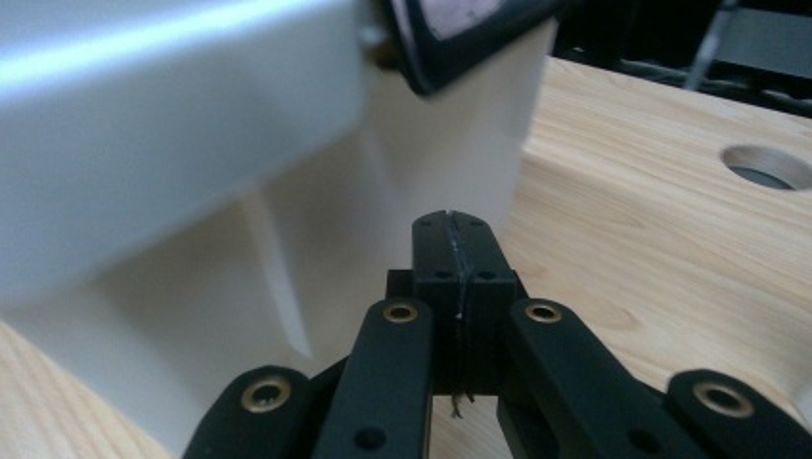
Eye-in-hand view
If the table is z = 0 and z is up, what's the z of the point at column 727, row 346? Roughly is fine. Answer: around 0 mm
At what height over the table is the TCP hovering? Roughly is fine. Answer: around 62 mm
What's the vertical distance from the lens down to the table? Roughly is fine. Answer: around 144 mm
